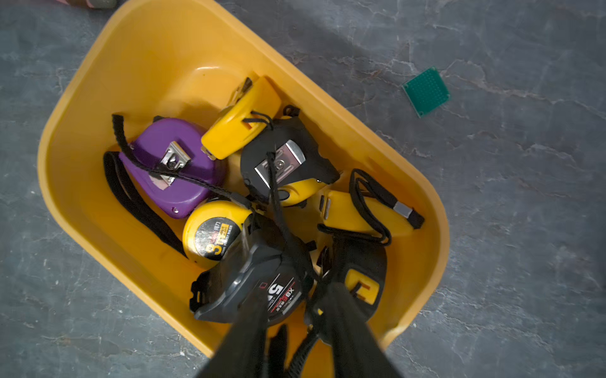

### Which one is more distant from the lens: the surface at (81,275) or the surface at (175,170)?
the surface at (81,275)

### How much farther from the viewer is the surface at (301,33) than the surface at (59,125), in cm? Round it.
5 cm

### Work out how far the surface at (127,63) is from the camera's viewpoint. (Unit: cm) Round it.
15 cm

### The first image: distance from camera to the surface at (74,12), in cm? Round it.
20 cm

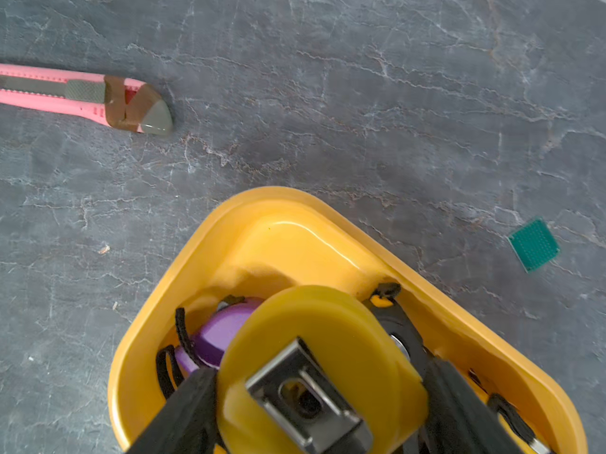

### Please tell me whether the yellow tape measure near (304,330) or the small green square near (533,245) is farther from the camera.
the small green square

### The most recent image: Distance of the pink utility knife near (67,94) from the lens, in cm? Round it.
23 cm

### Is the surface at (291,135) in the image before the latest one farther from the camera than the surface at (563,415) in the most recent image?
no

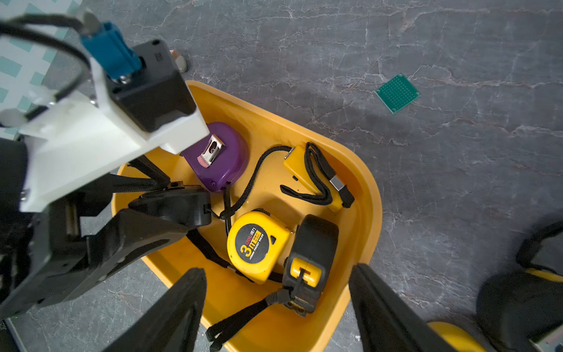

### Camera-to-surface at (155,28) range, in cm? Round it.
34 cm

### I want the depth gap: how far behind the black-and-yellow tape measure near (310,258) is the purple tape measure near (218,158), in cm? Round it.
8 cm

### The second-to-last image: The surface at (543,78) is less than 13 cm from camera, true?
no

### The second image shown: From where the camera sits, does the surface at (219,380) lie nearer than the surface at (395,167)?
yes

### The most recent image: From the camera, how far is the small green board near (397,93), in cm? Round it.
20 cm

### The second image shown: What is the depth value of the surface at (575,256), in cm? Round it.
23 cm

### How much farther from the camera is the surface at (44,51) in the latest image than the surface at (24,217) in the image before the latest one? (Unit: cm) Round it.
20 cm

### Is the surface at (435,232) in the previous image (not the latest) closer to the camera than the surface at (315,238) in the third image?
no

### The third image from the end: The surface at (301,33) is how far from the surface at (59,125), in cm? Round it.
19 cm

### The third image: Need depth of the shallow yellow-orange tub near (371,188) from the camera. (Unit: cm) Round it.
14 cm

